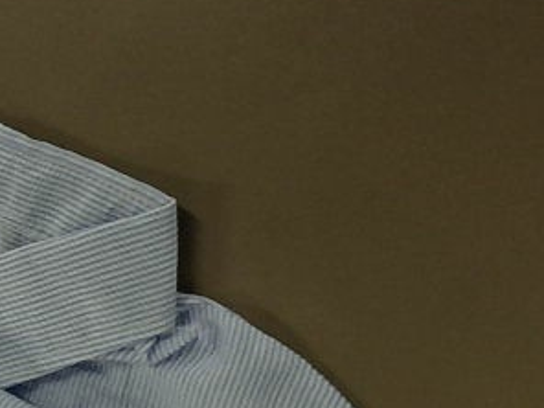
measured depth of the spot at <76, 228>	32 centimeters.
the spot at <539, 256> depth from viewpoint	29 centimeters.
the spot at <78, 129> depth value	32 centimeters.
